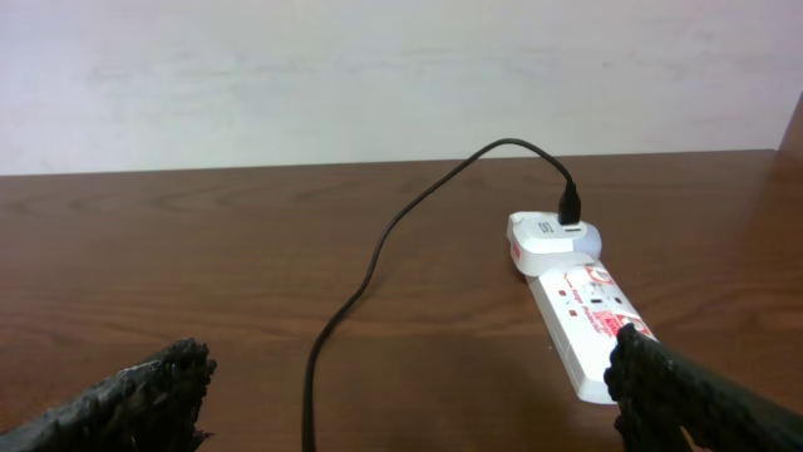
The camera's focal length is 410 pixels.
Input: Hey, is the socket at 577,319 off to the right of your fingertips? Answer yes or no.
Output: Yes
Input: On which side of the gripper does the white adapter at 552,239 appear in the picture, right or left?
Output: right
Input: Picture the gripper moving 7 cm forward the way it points: would its fingertips end up short of the socket at 577,319? Answer yes or no.
Output: Yes
